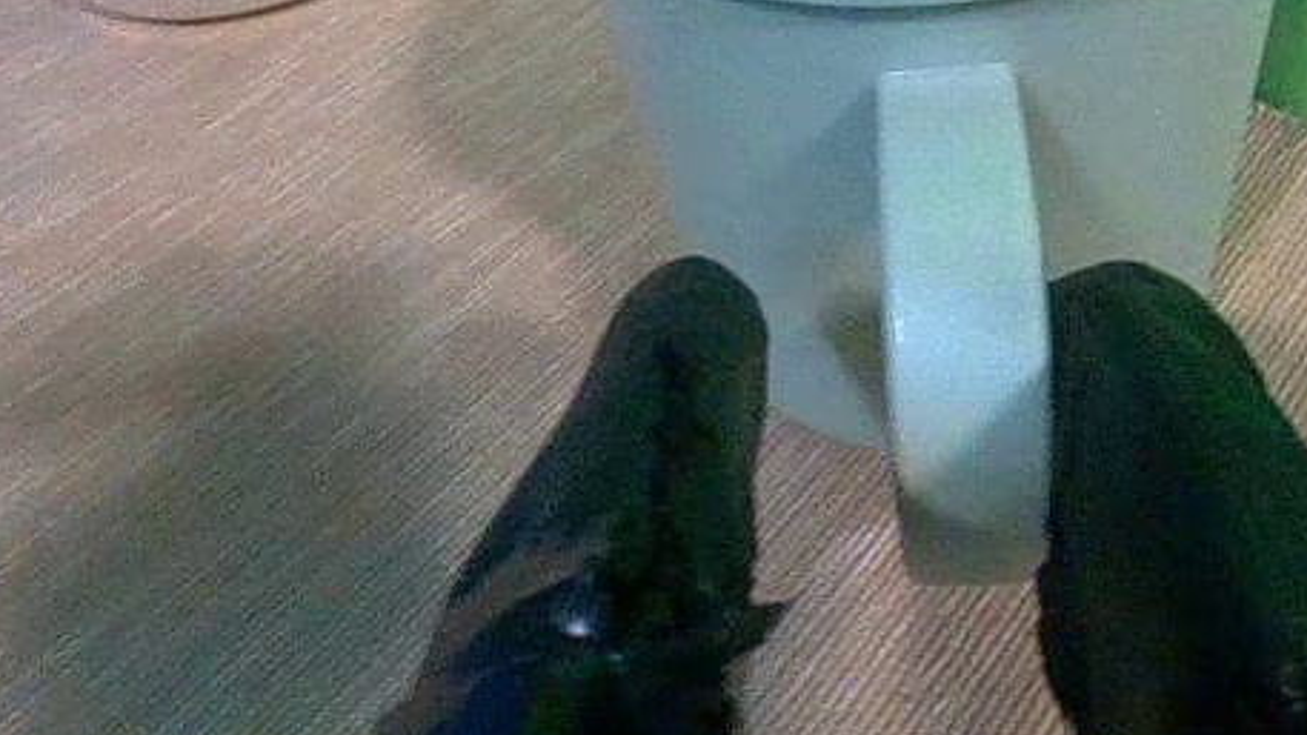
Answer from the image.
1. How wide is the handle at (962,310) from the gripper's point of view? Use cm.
1.2 centimetres
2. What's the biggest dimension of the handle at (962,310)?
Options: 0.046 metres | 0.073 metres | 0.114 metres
0.046 metres
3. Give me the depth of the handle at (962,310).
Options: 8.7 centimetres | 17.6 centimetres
8.7 centimetres
